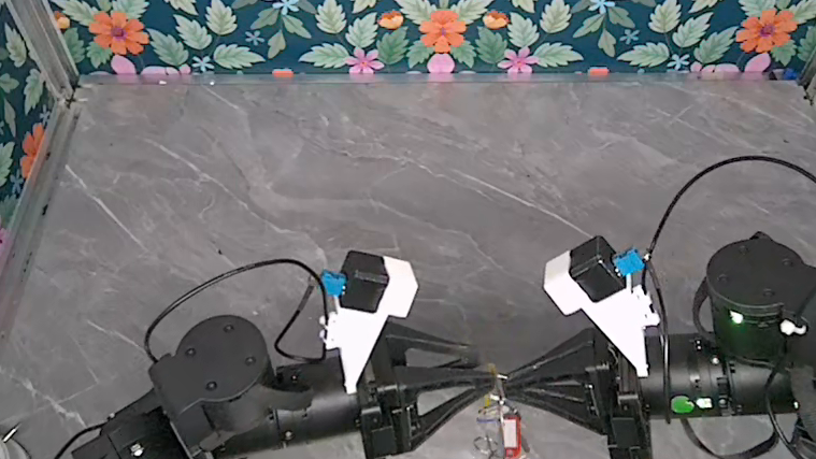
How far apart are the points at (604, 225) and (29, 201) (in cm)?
81.9
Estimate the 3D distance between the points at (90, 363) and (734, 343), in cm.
74.8
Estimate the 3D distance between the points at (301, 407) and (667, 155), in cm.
77.6
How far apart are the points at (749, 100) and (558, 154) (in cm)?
32.7
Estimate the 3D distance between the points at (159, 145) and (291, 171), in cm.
20.2
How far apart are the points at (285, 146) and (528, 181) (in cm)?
35.5
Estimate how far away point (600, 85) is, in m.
1.233
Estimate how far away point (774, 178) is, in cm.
111.7
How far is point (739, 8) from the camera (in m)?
1.171
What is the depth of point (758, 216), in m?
1.076
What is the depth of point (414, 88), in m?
1.221
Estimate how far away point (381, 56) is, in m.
1.239
